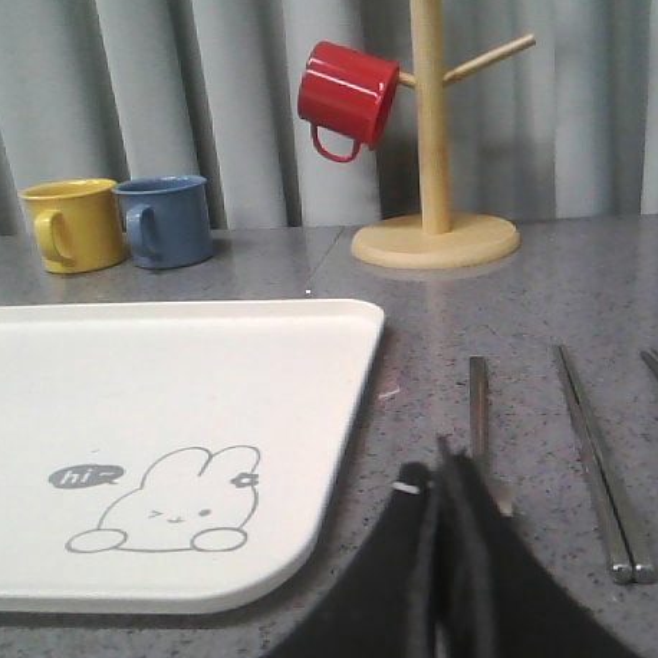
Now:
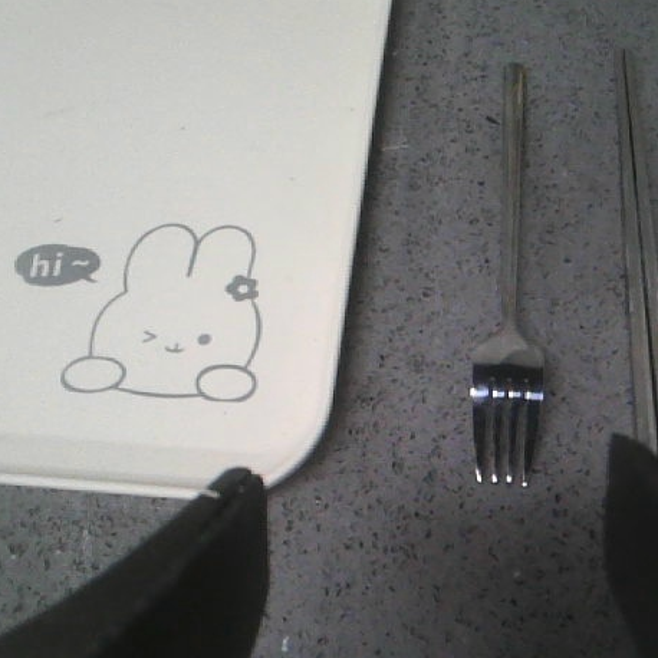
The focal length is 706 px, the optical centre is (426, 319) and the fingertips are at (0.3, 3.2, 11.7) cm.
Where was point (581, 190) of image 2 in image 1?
[536, 415]
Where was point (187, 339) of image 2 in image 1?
[189, 514]
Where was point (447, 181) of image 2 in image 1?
[425, 415]
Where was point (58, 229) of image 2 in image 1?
[93, 456]
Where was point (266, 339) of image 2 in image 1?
[261, 509]
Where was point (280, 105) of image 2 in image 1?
[292, 383]
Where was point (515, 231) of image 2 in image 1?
[483, 436]
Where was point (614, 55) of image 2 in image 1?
[552, 349]
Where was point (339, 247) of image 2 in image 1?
[331, 451]
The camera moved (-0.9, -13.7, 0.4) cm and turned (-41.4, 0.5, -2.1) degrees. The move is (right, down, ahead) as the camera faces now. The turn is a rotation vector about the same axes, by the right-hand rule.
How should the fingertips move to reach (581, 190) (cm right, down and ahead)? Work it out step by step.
Match in image 1: (536, 415)
Lens distortion: small
Without the rotation = (536, 415) rotated by (41.4, -0.5, 2.1) degrees = (556, -145)
Disparity in y = -145 - 190 = -335 px
Pixels from centre = -145 - 319 = -464 px
Depth = (focal length × move down - pixels from centre × move ahead) / disparity = (706 × (-13.7) - (-464) × 0.4) / (-335) = (-9672.2 - (-185.6)) / (-335) = -9486.6 / (-335) = 28.3 cm
Right of the camera = (x - centre x) × depth / focal length = (581 - 426) × 28.3 / 706 = 6.2 cm
Down from the camera = (y - centre y) × depth / focal length = (190 - 319) × 28.3 / 706 = -5.2 cm
From the fingertips = (right, down, depth) - fingertips = (6.2, -5.2, 28.3) - (0.3, 3.2, 11.7) = (5.9, -8.4, 16.6) cm
Between the fingers? no
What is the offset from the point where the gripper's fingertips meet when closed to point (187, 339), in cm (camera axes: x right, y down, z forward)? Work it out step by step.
Match in image 1: (189, 514)
Lens distortion: small
Without the rotation = (189, 514) rotated by (41.4, -0.5, 2.1) degrees = (166, -35)
Disparity in y = -35 - 339 = -374 px
Pixels from centre = -35 - 319 = -354 px
Depth = (focal length × move down - pixels from centre × move ahead) / disparity = (706 × (-13.7) - (-354) × 0.4) / (-374) = (-9672.2 - (-141.6)) / (-374) = -9530.6 / (-374) = 25.5 cm
Right of the camera = (x - centre x) × depth / focal length = (187 - 426) × 25.5 / 706 = -8.6 cm
Down from the camera = (y - centre y) × depth / focal length = (339 - 319) × 25.5 / 706 = 0.7 cm
From the fingertips = (right, down, depth) - fingertips = (-8.6, 0.7, 25.5) - (0.3, 3.2, 11.7) = (-8.9, -2.5, 13.8) cm
Between the fingers? no
